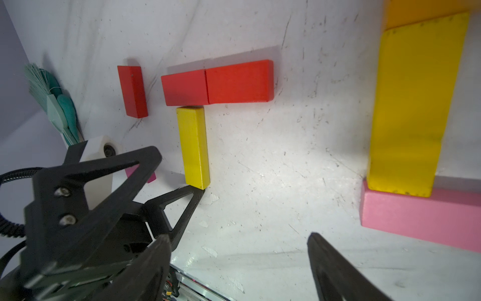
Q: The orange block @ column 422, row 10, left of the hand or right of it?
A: right
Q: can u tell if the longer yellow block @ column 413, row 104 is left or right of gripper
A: right
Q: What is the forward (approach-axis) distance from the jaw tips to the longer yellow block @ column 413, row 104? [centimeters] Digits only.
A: 3.1
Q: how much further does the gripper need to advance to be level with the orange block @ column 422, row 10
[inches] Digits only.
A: 1.5
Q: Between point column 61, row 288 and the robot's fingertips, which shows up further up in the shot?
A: the robot's fingertips
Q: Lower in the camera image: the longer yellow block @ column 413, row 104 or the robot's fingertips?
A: the robot's fingertips
